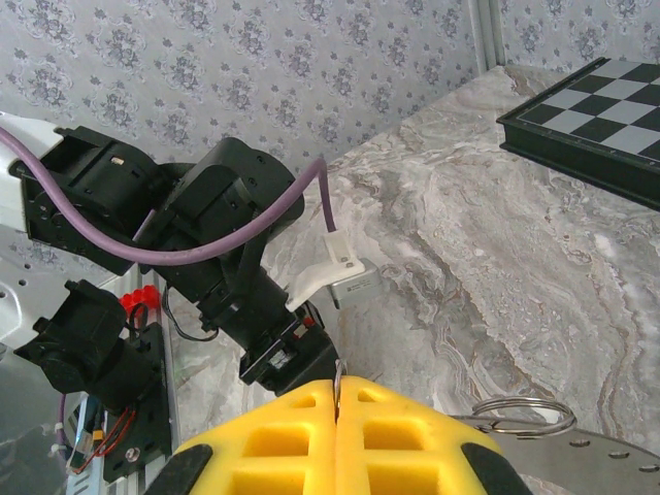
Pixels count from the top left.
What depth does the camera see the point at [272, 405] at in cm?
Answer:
7.8 cm
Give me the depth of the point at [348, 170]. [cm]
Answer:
67.0 cm
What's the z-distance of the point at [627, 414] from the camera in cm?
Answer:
27.5 cm
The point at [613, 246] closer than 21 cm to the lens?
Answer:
No
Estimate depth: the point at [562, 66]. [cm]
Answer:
66.9 cm
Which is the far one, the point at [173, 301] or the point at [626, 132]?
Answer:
The point at [173, 301]
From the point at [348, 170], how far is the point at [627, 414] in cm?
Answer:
49.6 cm
